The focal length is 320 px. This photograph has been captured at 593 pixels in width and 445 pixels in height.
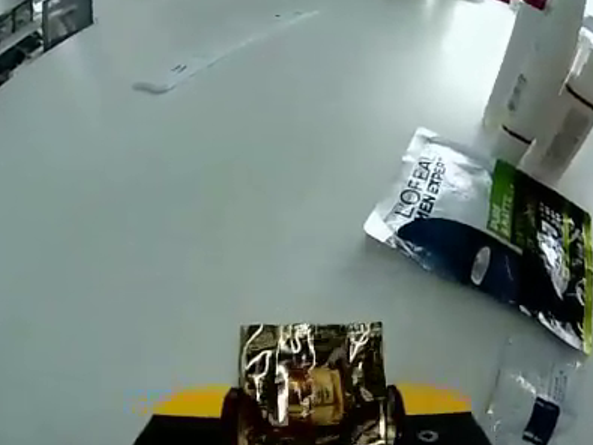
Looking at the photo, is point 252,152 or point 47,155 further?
point 47,155

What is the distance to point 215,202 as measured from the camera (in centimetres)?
18.1

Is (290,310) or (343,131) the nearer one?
(290,310)

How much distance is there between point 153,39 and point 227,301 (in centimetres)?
43.1

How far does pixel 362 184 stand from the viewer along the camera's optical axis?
186mm

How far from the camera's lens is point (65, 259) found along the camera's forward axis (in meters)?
0.159

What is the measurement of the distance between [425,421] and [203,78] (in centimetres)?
31.1

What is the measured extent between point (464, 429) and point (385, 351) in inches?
2.53

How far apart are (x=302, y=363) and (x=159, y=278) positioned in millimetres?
85

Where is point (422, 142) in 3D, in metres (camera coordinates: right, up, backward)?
(0.089, 0.058, -0.208)

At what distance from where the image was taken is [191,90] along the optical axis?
0.264m

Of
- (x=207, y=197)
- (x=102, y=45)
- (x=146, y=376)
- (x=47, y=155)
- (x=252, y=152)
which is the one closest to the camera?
(x=146, y=376)

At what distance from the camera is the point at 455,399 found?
0.256ft

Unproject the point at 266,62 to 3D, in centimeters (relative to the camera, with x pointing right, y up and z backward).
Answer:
(-3.0, 16.3, -29.3)

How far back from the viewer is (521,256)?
0.488ft

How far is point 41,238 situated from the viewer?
0.170 metres

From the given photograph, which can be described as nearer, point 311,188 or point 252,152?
point 311,188

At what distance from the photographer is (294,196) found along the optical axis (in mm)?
181

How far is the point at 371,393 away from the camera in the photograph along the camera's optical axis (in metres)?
0.109

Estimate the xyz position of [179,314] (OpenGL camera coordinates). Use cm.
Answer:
(-5.6, -4.3, -14.0)

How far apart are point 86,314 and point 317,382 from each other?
12.5cm

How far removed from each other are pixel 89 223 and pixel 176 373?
0.118 meters

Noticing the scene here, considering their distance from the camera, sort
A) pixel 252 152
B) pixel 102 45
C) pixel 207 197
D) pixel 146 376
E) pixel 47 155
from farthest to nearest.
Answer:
pixel 102 45, pixel 47 155, pixel 252 152, pixel 207 197, pixel 146 376
